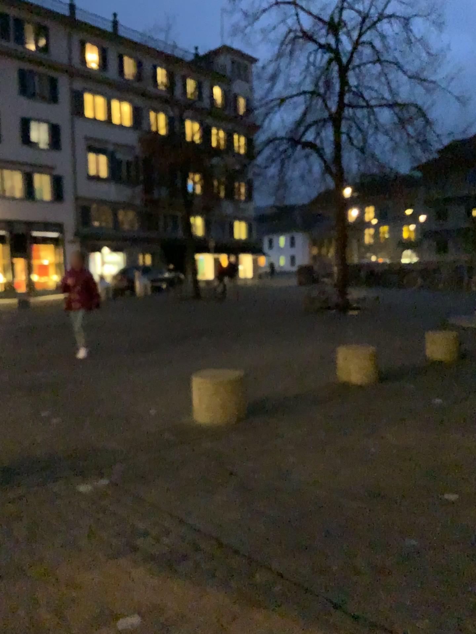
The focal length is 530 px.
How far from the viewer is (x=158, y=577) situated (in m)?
2.35

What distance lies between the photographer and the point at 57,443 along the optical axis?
13.6 ft

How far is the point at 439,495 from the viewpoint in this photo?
3232 mm

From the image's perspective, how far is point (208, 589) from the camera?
225 centimetres

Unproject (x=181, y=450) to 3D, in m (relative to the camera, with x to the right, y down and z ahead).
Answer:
(-0.43, 1.07, 4.04)

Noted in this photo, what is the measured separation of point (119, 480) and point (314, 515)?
1.29 m

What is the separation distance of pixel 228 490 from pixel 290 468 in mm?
571

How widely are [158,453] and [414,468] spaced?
6.02ft

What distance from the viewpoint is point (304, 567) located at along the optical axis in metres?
2.45

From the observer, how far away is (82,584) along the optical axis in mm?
2289

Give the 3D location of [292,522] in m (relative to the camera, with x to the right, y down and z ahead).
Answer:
(0.30, 1.15, 2.88)

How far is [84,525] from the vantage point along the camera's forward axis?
2.83m

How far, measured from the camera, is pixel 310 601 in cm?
219

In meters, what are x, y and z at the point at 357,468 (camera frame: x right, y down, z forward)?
(0.83, 1.10, 3.68)

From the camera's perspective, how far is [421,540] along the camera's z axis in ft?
8.87
